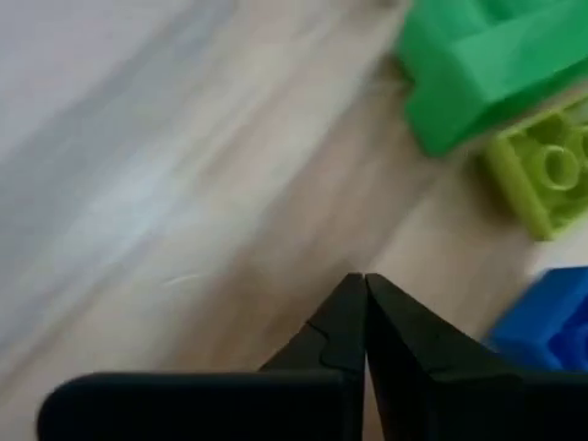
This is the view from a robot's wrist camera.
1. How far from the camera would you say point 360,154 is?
11.8 centimeters
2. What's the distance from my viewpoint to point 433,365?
5.8 centimeters
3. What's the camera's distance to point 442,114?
10.7 centimeters
